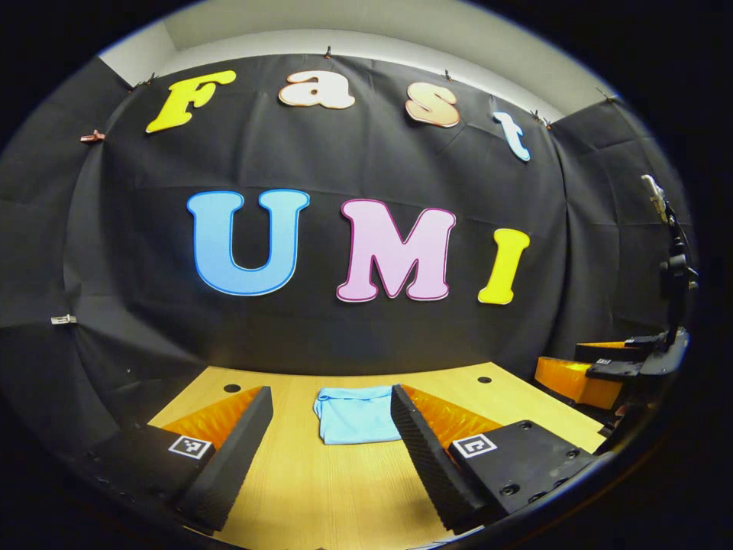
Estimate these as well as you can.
Question: What depth would a depth sensor at the camera report for the spot at pixel [466, 362], in centimeters?
Answer: Roughly 84cm.

Question: What depth would a depth sensor at the camera report for the spot at pixel [513, 192], in centimeters?
Answer: Roughly 75cm.

Question: What depth would a depth sensor at the camera report for the spot at pixel [371, 373], in centimeters?
Answer: Roughly 76cm.

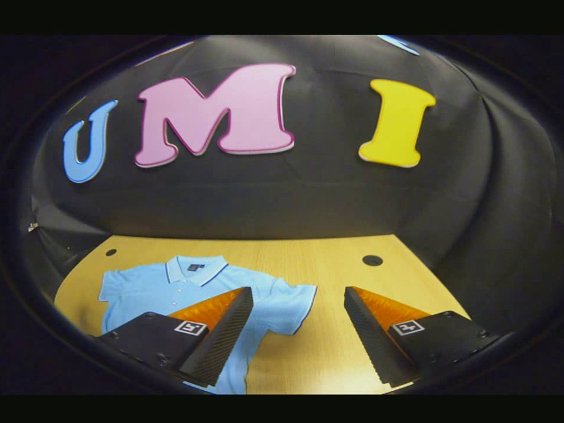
Question: What depth would a depth sensor at the camera report for the spot at pixel [230, 140], in centimeters?
Answer: Roughly 39cm.

Question: What depth would a depth sensor at the camera report for the spot at pixel [376, 333], in centimeters?
Answer: Roughly 7cm.

Question: What depth would a depth sensor at the camera report for the spot at pixel [377, 325], in centimeters?
Answer: Roughly 8cm.

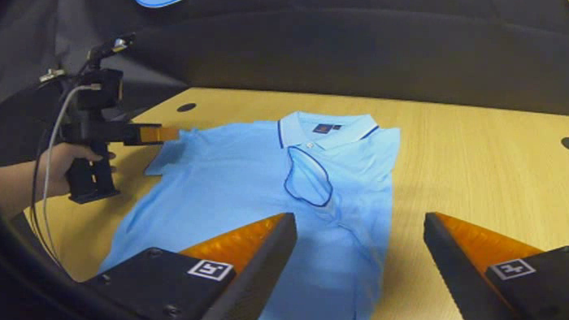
Question: What depth would a depth sensor at the camera report for the spot at pixel [471, 0], in centimeters?
Answer: Roughly 26cm.

Question: What depth would a depth sensor at the camera report for the spot at pixel [372, 213], in centimeters?
Answer: Roughly 31cm.

Question: What depth would a depth sensor at the camera report for the spot at pixel [414, 130], in centimeters?
Answer: Roughly 45cm.

